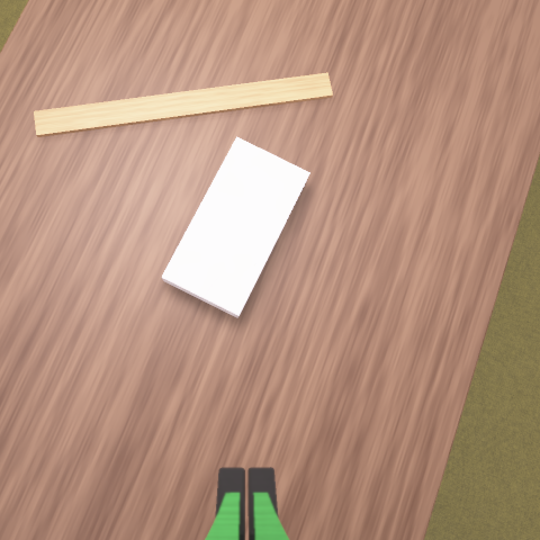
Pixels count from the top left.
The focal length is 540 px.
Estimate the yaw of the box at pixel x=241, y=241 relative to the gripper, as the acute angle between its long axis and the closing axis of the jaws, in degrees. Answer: 63
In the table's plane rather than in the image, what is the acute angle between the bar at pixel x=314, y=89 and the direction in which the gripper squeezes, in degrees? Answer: 10
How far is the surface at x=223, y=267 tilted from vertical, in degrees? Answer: 90
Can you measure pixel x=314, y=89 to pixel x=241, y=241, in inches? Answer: 7
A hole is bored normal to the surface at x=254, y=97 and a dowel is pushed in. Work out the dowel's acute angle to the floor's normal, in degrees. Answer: 0
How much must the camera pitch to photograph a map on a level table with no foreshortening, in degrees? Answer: 12
